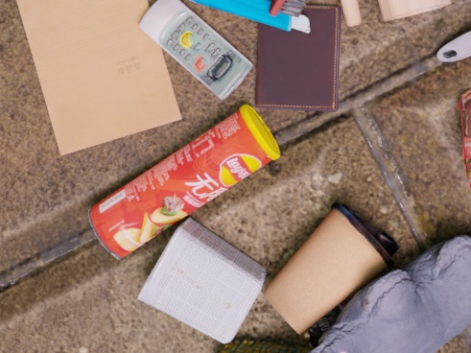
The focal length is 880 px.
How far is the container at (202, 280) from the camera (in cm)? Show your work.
Edges: (160, 256), (251, 308)
Real size across the view: about 11.5 cm
Size in the image = sqrt((251 - 160)^2 + (308 - 256)^2) = 105 px
Distance = focal length * real size / size in the image = 880 * 11.5 / 105 = 96.4 cm
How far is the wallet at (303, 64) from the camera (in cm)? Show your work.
Edges: (310, 4), (310, 111)
Real size across the view: about 12.3 cm
Size in the image = 111 - 4 = 107 px
Distance = focal length * real size / size in the image = 880 * 12.3 / 107 = 101.2 cm
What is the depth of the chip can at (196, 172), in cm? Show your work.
Edges: (99, 239), (268, 126)
Real size across the view: about 22.7 cm
Size in the image = sqrt((268 - 99)^2 + (239 - 126)^2) = 203 px
Distance = focal length * real size / size in the image = 880 * 22.7 / 203 = 98.4 cm
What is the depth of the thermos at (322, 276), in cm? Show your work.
Edges: (372, 226), (289, 326)
Real size across the view: about 14.0 cm
Size in the image = sqrt((372 - 289)^2 + (326 - 226)^2) = 130 px
Distance = focal length * real size / size in the image = 880 * 14.0 / 130 = 94.8 cm
